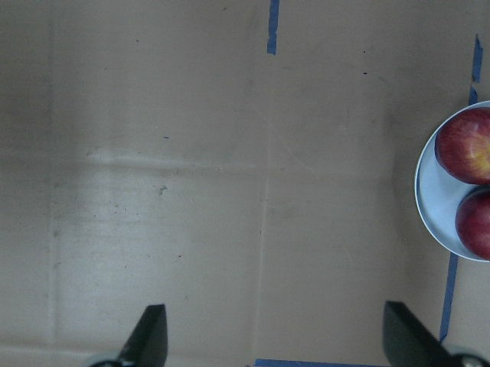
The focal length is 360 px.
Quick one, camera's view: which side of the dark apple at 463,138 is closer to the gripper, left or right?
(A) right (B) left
B
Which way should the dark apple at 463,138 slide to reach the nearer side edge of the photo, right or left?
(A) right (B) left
A
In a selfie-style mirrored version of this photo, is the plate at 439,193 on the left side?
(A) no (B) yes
B
